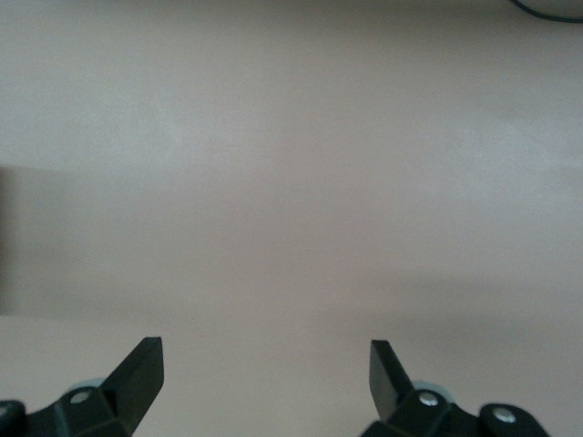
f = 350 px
1. the depth at the point at [154, 357], in mm? No need to be exact. Don't use digits.
One hundred forty-one millimetres.
2. what depth is the point at [317, 182] at
In mm, please. No need to be exact. Don't use digits.
Five hundred sixty-six millimetres.
3. How far is it from the point at [317, 182] over to the point at [154, 357], in mm? No need to be exact. Don't use digits.
Four hundred fifty-one millimetres.
